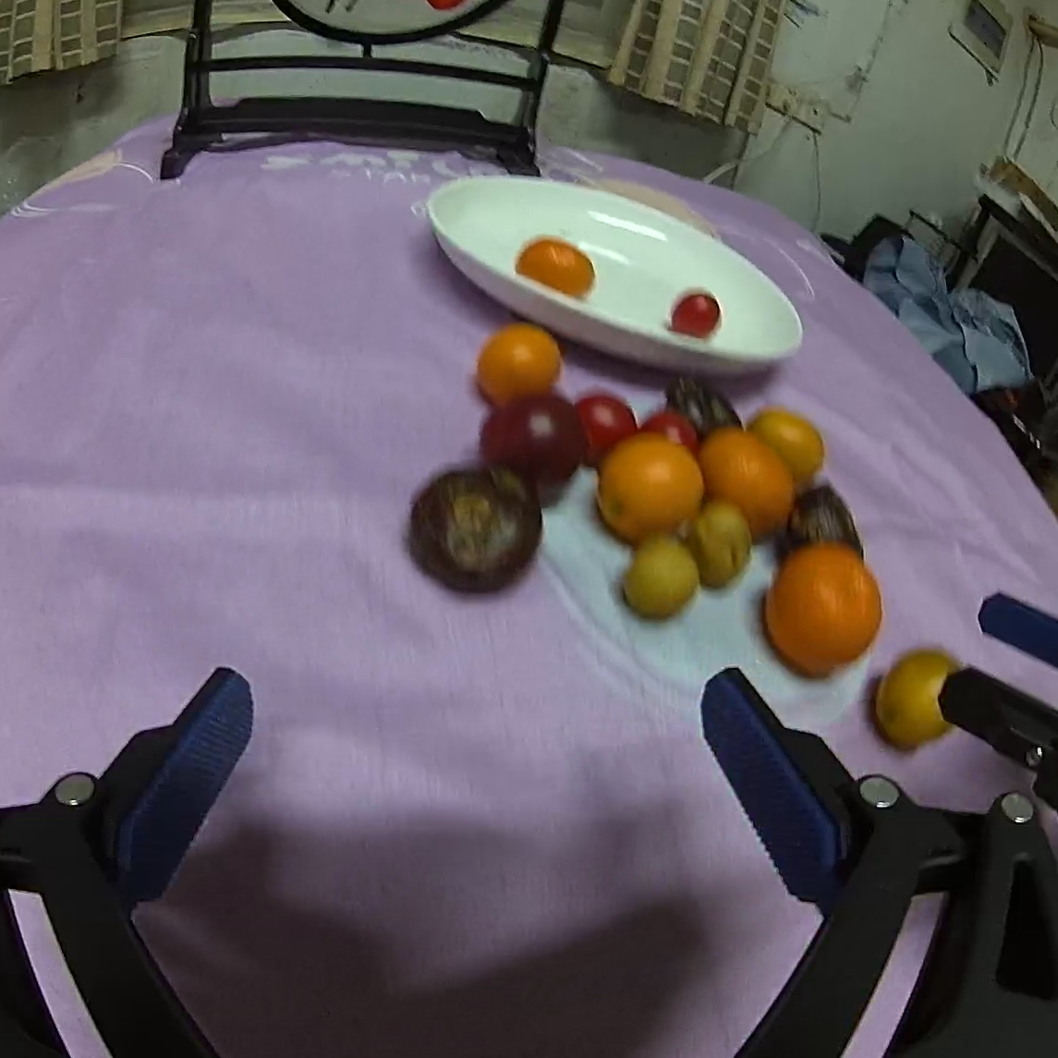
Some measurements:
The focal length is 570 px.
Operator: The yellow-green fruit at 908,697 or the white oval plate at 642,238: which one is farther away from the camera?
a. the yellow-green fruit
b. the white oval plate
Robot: b
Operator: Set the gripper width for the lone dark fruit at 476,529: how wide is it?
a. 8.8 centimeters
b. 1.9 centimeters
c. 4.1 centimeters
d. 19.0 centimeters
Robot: c
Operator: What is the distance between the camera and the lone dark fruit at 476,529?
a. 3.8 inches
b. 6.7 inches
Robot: b
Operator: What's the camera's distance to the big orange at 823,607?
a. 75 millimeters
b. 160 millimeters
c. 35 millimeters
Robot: b
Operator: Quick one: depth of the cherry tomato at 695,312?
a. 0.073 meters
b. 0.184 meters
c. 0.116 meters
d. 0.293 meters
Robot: d
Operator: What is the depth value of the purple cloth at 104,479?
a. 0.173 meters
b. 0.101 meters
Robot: a
